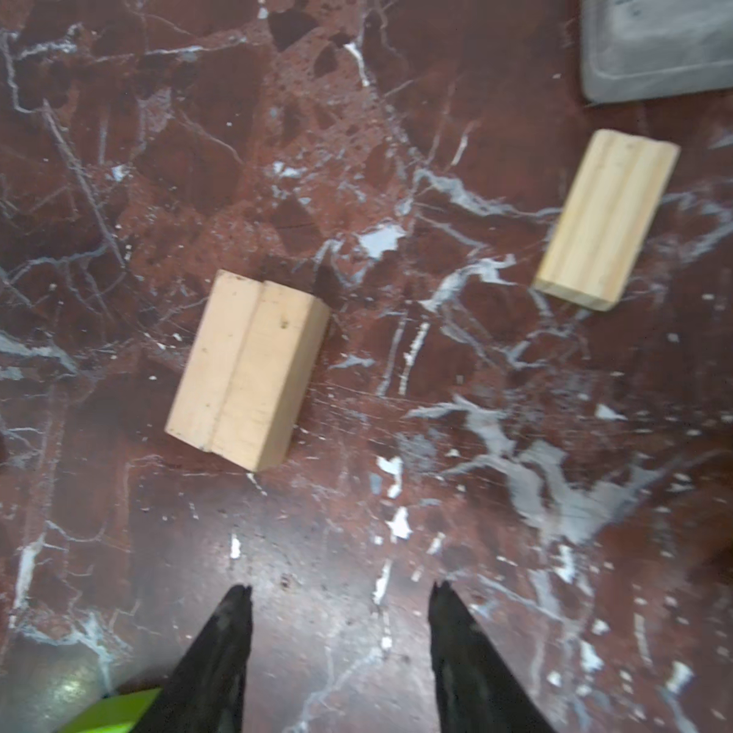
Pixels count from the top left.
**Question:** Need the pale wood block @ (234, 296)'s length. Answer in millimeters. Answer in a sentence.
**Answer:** The physical length of the pale wood block @ (234, 296) comes to roughly 74 millimeters.

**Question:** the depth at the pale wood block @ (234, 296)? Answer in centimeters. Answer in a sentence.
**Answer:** The pale wood block @ (234, 296) lies at roughly 19 centimeters from the camera.

